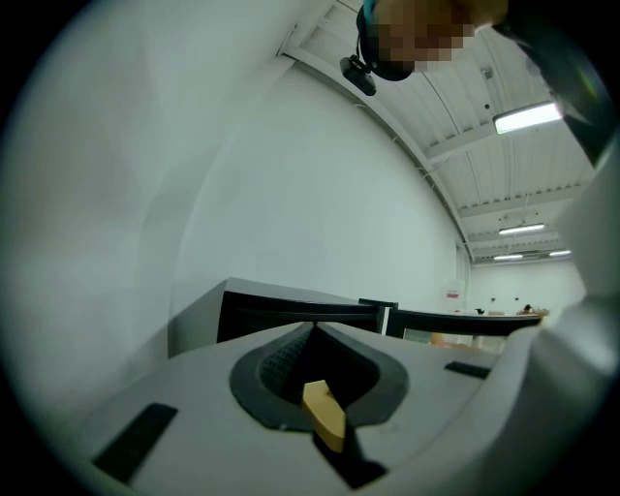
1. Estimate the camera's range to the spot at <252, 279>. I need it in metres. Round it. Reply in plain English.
The range from the camera to the spot at <252, 279> is 0.51 metres.
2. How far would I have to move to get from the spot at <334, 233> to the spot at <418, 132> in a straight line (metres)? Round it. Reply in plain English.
The spot at <418, 132> lies at a distance from the spot at <334, 233> of about 1.91 metres.
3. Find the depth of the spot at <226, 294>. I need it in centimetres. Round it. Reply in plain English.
The camera is separated from the spot at <226, 294> by 18 centimetres.
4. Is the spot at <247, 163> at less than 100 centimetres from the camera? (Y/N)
Y
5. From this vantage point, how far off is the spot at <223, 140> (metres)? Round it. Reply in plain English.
The distance from the camera to the spot at <223, 140> is 0.47 metres.
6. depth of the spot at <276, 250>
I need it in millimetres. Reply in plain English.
From the viewpoint of this photo, the spot at <276, 250> is 567 millimetres away.
